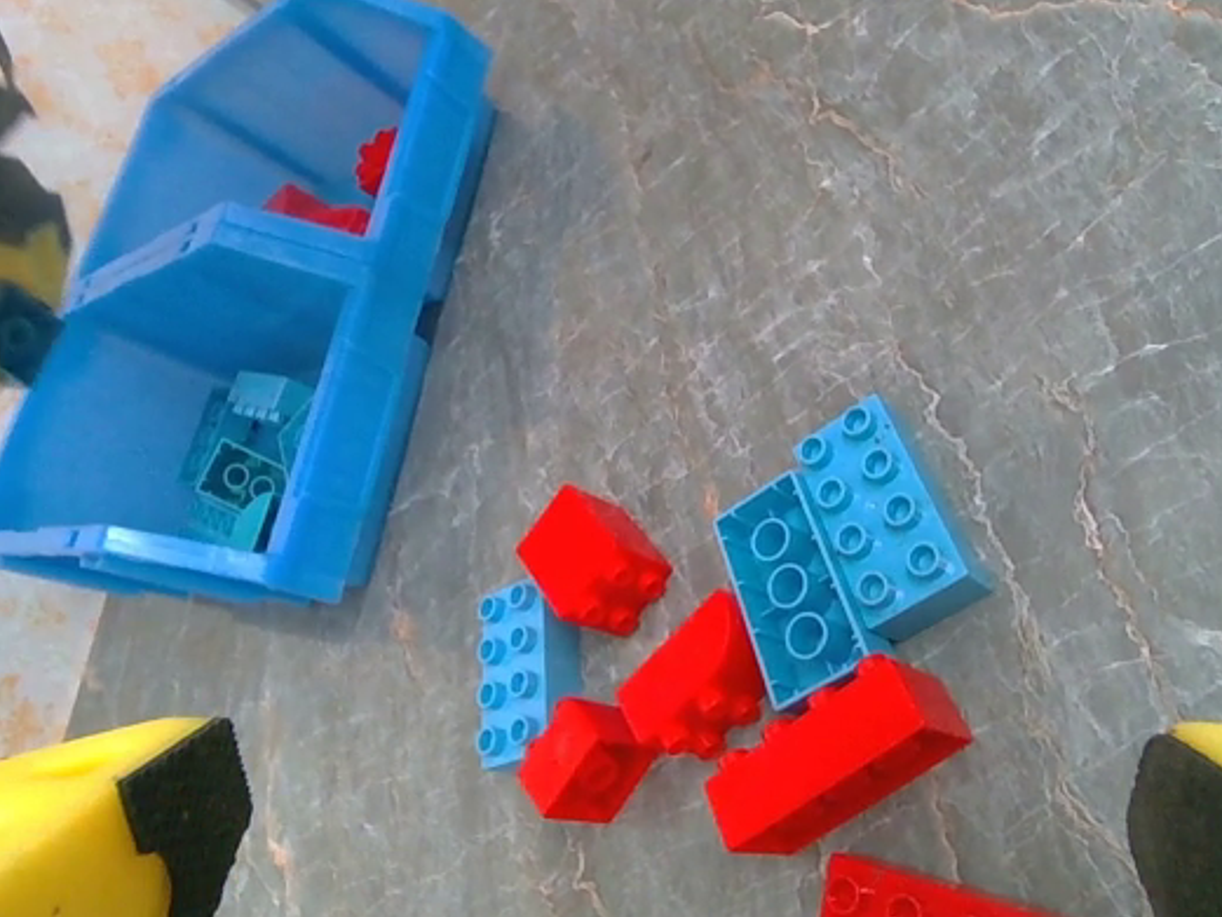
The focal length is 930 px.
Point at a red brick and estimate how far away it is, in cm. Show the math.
Pixel: (596, 557)
Opposite edges: (538, 521), (646, 606)
Span in the image = √((646 − 538)² + (606 − 521)²) = 137 px
True span ≈ 4.8 cm
Distance = focal length × true span ÷ span in the image = 930 × 4.8 ÷ 137 = 32.6 cm
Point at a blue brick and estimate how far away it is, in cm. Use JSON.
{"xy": [890, 514], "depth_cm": 25.4}
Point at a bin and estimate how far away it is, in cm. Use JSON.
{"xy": [376, 397], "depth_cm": 42.9}
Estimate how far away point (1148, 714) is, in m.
0.22
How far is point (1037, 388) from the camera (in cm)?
26.4
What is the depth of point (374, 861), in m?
0.36
